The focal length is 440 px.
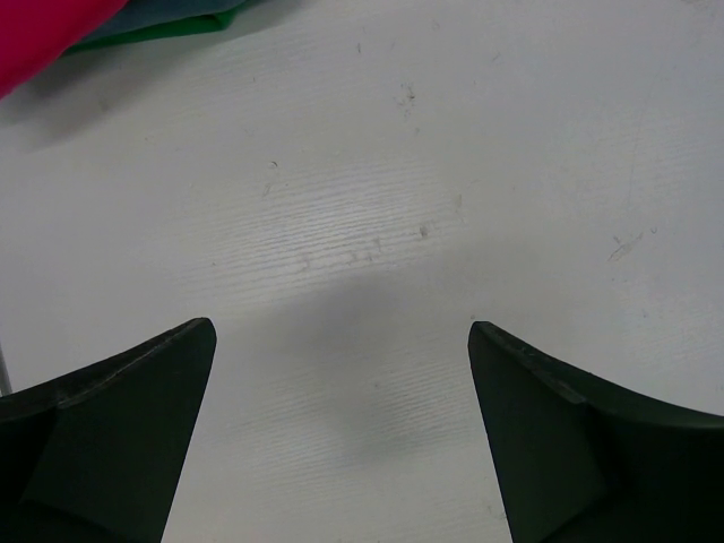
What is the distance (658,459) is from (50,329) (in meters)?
0.318

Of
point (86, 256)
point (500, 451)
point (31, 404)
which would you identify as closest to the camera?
point (31, 404)

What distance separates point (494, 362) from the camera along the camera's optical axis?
12.2 centimetres

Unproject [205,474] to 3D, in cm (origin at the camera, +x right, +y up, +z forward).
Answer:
(-9.6, -12.4, 27.8)

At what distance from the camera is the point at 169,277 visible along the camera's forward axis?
275 millimetres

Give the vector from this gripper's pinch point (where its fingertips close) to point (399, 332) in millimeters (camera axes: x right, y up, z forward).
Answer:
(32, -17, 130)

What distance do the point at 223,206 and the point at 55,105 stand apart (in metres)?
0.121

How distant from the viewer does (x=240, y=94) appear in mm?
273

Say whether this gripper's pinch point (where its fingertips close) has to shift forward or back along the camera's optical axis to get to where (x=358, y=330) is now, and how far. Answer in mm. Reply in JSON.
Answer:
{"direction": "forward", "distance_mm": 129}

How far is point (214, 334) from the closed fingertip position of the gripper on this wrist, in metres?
0.044

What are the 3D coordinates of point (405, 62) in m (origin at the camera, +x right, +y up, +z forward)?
(0.030, 0.135, 0.275)

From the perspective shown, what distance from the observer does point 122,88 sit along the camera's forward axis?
271 millimetres

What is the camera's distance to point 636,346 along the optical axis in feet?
0.929

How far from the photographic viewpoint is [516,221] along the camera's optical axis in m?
0.279

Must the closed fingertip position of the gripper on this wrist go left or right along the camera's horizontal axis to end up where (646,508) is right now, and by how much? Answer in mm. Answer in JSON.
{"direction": "right", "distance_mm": 47}

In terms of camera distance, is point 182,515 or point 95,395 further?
point 182,515

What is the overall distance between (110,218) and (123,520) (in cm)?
22.5

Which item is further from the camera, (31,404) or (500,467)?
(500,467)

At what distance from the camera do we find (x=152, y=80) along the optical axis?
0.272 metres

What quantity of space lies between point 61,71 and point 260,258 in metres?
0.169

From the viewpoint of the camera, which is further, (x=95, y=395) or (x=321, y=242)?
(x=321, y=242)

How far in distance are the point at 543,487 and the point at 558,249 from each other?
21.8cm

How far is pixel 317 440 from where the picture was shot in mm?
280

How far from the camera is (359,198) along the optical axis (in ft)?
0.908

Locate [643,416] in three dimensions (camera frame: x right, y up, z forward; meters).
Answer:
(0.044, -0.021, 0.068)

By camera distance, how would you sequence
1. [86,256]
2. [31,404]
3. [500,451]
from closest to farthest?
[31,404]
[500,451]
[86,256]

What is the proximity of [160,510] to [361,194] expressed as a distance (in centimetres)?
20.6
